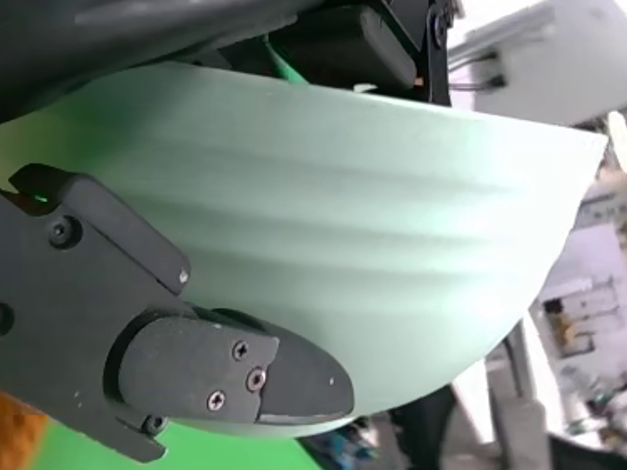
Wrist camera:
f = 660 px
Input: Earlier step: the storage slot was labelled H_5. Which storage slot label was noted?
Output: H_5
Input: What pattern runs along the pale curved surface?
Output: Soft horizontal ridges or bands
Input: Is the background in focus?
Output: No, the background is blurry while the dark gripper parts up close are fairly sharp.
Input: Guess how far the point at x=232, y=447 is from the lens.
Output: 0.585 m
Input: How far does the bowl at x=342, y=259 lie from the point of view of this shot?
Output: 0.140 m
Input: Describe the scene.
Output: Dark robotic fingers with visible screws are next to a large, pale green, curved object that looks like a bowl. A bright green surface shows at the bottom, and a blurry, cluttered indoor space is visible on the right.
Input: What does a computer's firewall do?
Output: Filters network traffic
